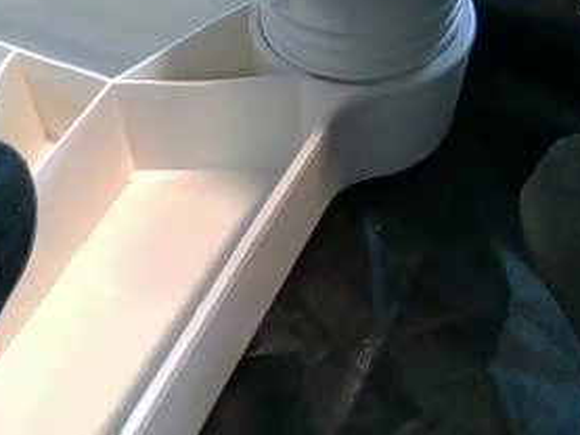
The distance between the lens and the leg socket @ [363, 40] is 14.7 cm.
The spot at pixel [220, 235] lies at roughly 16.5 cm from the camera.
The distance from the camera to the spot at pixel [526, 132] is 18.3 cm.
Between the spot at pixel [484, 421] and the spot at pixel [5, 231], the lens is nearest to the spot at pixel [5, 231].
